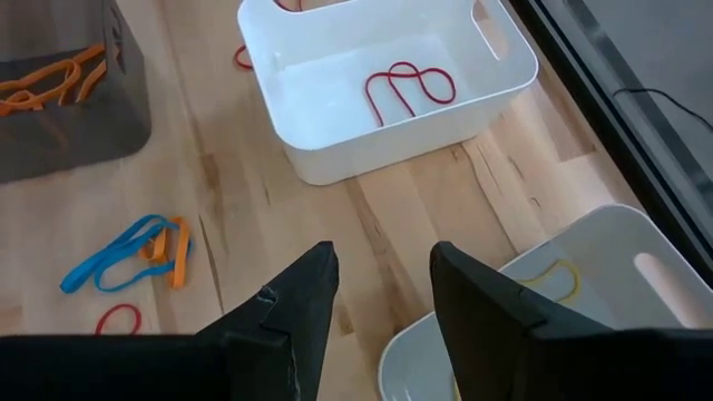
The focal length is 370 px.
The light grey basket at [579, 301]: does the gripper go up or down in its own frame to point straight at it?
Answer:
down
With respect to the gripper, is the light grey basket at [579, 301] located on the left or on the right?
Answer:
right
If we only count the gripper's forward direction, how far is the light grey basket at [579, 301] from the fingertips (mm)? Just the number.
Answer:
139
